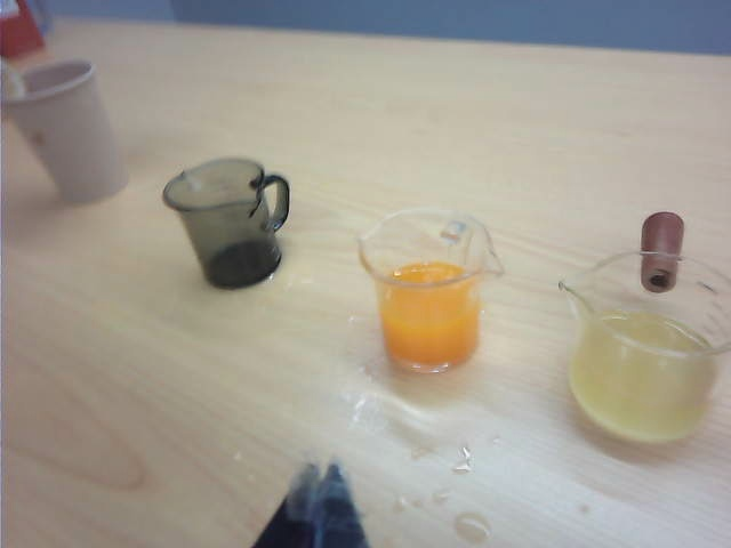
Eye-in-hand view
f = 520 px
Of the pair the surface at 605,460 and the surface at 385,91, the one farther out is the surface at 385,91.
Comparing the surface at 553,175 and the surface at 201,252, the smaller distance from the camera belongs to the surface at 201,252.
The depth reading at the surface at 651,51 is 539 millimetres.
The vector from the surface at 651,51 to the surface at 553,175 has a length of 270 millimetres.
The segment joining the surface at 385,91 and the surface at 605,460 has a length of 432 millimetres.
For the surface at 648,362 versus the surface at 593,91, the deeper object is the surface at 593,91.
